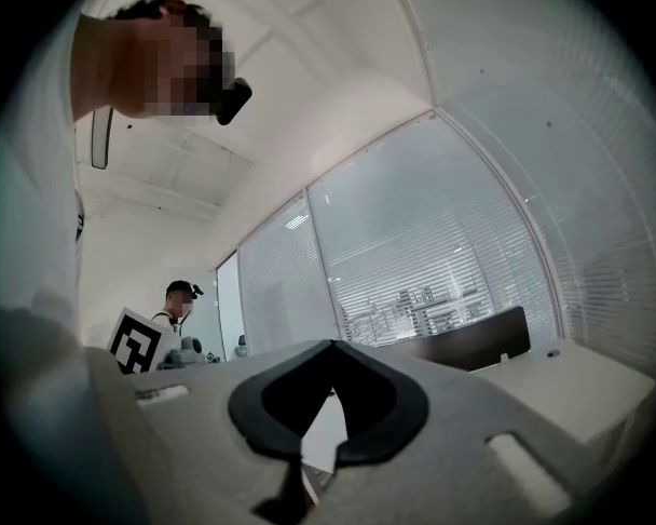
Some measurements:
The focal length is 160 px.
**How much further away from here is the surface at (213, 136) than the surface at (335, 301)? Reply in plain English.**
The surface at (213, 136) is more remote from the camera than the surface at (335, 301) by 50.3 centimetres.

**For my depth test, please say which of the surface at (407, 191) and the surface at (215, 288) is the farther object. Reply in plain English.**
Between the surface at (407, 191) and the surface at (215, 288), the object deeper in the scene is the surface at (215, 288).

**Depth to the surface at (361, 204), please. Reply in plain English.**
The depth at the surface at (361, 204) is 103.6 centimetres.

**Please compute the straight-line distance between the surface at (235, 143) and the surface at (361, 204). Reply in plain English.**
The distance from the surface at (235, 143) to the surface at (361, 204) is 209.7 centimetres.

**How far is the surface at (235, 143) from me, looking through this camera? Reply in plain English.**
Looking through the camera, the surface at (235, 143) is about 177.3 centimetres away.

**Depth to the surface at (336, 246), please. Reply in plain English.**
The surface at (336, 246) is at a depth of 110.8 centimetres.

